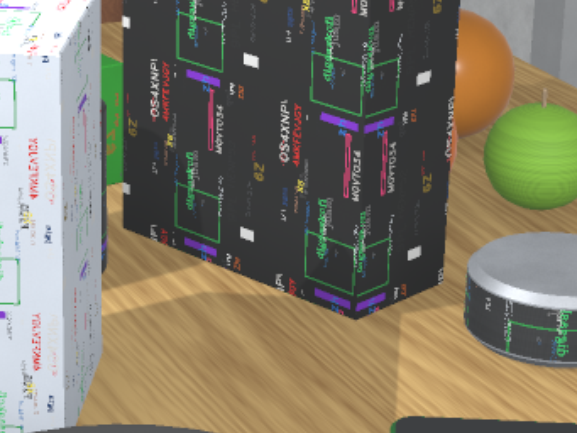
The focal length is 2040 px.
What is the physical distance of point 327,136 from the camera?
0.936 meters

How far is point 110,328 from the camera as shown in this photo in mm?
939

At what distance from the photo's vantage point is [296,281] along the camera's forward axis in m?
0.974

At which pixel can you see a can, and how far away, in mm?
[557,300], 899 mm

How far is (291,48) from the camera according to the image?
0.938 meters

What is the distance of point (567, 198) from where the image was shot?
1.080m

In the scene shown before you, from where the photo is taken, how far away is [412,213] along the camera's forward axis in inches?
37.94

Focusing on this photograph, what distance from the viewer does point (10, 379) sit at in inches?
31.97

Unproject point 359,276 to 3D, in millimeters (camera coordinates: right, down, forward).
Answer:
(33, 28, 946)

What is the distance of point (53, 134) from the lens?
77.3 cm
